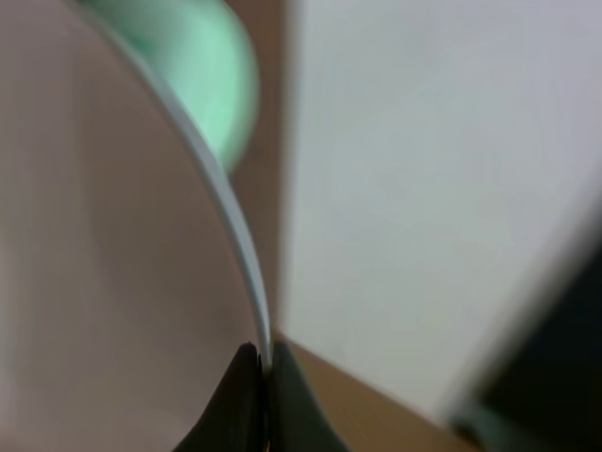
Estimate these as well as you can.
What's the depth to point (293, 197)?
43.7 centimeters.
Taking point (225, 420) as the closer one, how much farther is point (345, 290)?
38.6 centimeters.
Point (409, 241) to point (345, 290), how far?
8.4 centimeters.
what depth is point (332, 266) at
44.1 centimeters.
How much distance lies between point (293, 197) and point (225, 420), point to point?
38.2 centimeters.
What is the distance between the camera and point (415, 166)?
39.8 centimeters.
what depth is point (409, 241) at
41.7 centimeters.
Any idea how far point (397, 218) is from point (415, 166)?
5.2 centimeters.
